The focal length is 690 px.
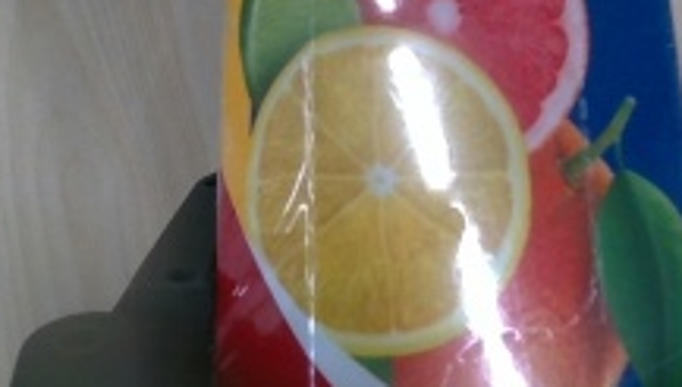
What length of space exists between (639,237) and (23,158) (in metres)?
0.168

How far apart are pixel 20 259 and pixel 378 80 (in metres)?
0.151

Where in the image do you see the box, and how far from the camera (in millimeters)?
(441, 187), 56 millimeters

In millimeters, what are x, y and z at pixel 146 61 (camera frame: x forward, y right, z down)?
(190, -54, -37)

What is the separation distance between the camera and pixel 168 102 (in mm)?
189

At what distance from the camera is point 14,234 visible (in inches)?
7.09

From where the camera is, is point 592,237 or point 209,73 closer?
point 592,237

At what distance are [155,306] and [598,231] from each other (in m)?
0.043

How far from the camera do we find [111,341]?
0.218 feet

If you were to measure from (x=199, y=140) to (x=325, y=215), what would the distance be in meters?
0.137

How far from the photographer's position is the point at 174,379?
71 millimetres

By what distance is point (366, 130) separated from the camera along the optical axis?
0.188 feet

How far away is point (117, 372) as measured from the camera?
0.204ft

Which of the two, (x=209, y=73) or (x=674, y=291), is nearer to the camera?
(x=674, y=291)

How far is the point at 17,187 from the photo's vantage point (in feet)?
0.598

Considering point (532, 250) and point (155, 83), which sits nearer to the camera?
point (532, 250)

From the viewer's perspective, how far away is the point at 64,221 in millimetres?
181

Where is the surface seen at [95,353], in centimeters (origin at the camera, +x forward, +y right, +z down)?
(6.5, -2.3, 1.5)
